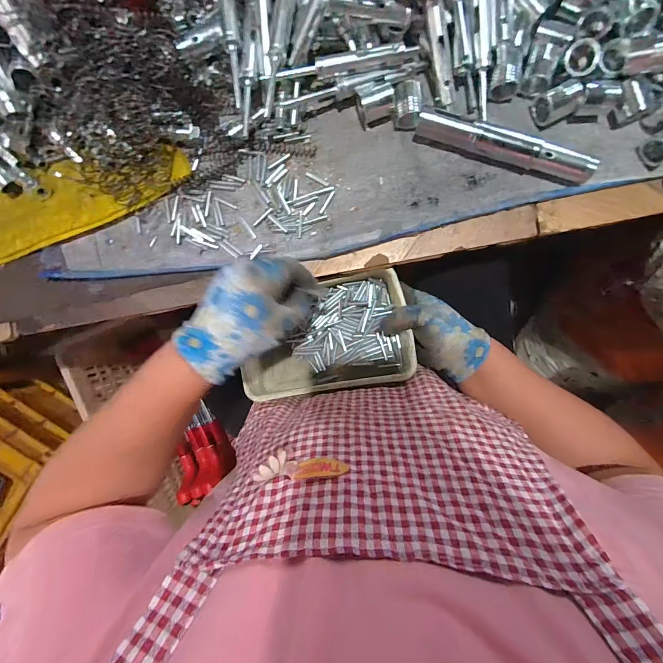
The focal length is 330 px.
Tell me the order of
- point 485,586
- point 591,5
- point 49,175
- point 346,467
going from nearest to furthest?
point 485,586 < point 346,467 < point 591,5 < point 49,175

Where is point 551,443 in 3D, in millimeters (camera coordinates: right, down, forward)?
(243, 124, 367)

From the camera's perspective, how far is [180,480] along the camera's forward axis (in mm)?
884

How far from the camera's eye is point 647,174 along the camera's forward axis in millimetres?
335

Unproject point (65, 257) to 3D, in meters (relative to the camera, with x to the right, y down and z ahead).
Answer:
(-0.307, -0.086, 0.383)

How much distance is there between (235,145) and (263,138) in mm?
32

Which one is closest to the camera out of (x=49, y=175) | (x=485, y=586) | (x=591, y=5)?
(x=485, y=586)

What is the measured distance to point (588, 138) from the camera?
0.345m

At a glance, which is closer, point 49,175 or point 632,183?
point 632,183

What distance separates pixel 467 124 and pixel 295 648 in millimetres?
424

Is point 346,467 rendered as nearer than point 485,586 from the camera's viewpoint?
No

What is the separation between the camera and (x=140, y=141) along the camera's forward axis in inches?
14.26

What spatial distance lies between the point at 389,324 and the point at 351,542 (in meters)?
0.225

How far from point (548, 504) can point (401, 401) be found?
147 mm

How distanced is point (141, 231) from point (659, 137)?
0.552 metres

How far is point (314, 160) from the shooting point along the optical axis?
36.7cm

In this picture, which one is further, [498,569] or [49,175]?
[49,175]

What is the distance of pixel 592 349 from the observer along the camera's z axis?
0.731 metres

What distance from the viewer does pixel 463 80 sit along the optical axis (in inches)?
13.39

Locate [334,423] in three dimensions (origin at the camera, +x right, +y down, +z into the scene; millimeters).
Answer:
(2, 83, 298)

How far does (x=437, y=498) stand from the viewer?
0.227 metres

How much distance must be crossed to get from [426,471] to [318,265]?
0.766 ft

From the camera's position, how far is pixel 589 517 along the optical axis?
0.696 feet
